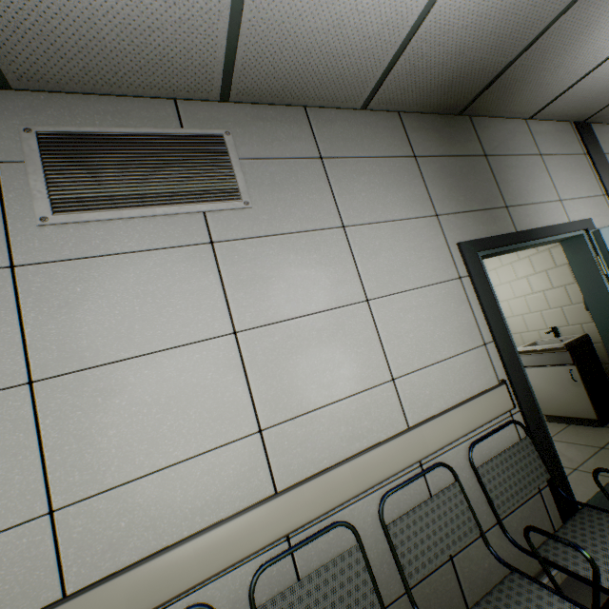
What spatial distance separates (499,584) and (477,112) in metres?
3.27

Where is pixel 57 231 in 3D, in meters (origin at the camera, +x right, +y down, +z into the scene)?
(-1.09, -0.32, 1.35)

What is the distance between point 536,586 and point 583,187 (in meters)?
3.50

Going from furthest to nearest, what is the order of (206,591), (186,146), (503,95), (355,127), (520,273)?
(520,273)
(503,95)
(355,127)
(186,146)
(206,591)

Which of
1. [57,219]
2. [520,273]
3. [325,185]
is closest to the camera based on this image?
[57,219]

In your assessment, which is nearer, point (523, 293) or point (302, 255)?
point (302, 255)

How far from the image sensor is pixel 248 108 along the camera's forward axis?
187 centimetres

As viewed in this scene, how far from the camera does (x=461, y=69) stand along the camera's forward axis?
2098 mm

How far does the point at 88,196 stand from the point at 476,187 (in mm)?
2666

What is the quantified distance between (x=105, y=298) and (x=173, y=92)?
117cm

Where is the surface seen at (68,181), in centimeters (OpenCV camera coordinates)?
(-108, -57, 140)

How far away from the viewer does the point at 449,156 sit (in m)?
2.45

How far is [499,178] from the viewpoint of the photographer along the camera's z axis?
2.62 m

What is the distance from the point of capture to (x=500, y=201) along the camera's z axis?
8.38 feet

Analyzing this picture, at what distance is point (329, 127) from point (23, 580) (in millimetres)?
2647

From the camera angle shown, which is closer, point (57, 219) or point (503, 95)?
point (57, 219)

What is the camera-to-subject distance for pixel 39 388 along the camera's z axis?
1.20 m

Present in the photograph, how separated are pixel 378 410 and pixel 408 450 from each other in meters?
0.26

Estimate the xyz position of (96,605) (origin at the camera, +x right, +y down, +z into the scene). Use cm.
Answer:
(-74, 107, 108)

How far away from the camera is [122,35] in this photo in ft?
4.34

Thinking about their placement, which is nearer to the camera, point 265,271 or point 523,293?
point 265,271

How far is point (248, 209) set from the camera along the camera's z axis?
171cm

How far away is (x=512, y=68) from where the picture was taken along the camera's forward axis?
2225 millimetres
